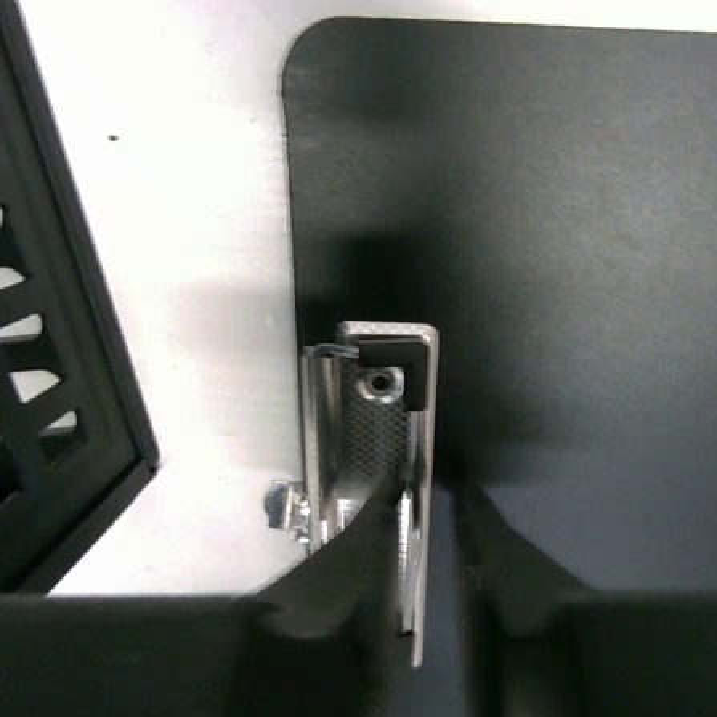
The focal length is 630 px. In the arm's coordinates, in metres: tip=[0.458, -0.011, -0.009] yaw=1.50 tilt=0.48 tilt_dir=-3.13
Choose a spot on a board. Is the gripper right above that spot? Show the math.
Board: pixel (680, 241)
Where the gripper would land: (422, 488)
Gap right in the picture ≈ 0.053 m
Gap up in the picture ≈ 0.057 m
Picture right, in the arm's axes = (cos(yaw), sin(yaw)) = (cos(1.50), sin(1.50)) = (0.071, 0.997)
Picture up, in the arm's axes = (-sin(yaw), cos(yaw)) = (-0.997, 0.071)
Move = gap right × picture right + gap up × picture up = 0.053 × (0.071, 0.997) + 0.057 × (-0.997, 0.071) = (-0.053, 0.057) m
Goal = tip + move = (0.458, -0.011) + (-0.053, 0.057) = (0.405, 0.046) m
Distance to move = √((-0.053)² + 0.057²) = 0.078 m
Lined up (within 0.02 m)? 0.078 ≥ 0.02, so no
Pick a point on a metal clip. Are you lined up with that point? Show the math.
Metal clip: pixel (368, 417)
Where the gripper would land: (422, 488)
Gap right in the picture ≈ -0.011 m
Gap up in the picture ≈ 0.020 m
Picture right, in the arm's axes = (cos(yaw), sin(yaw)) = (cos(1.50), sin(1.50)) = (0.071, 0.997)
Picture up, in the arm's axes = (-sin(yaw), cos(yaw)) = (-0.997, 0.071)
Move = gap right × picture right + gap up × picture up = -0.011 × (0.071, 0.997) + 0.020 × (-0.997, 0.071) = (-0.021, -0.010) m
Goal = tip + move = (0.458, -0.011) + (-0.021, -0.010) = (0.437, -0.021) m
Distance to move = √((-0.021)² + (-0.010)²) = 0.023 m
Lined up (within 0.02 m)? 0.023 ≥ 0.02, so no
